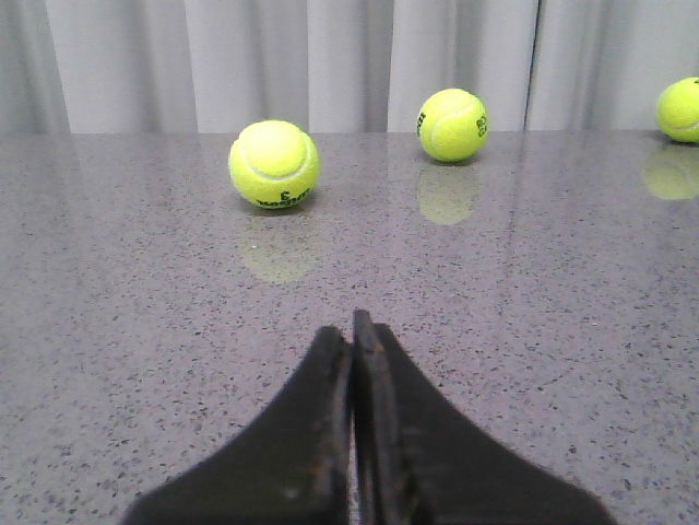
| the ball near (x=273, y=159) aperture needed | 67 mm |
| the ball near (x=273, y=159) observed depth | 383 mm |
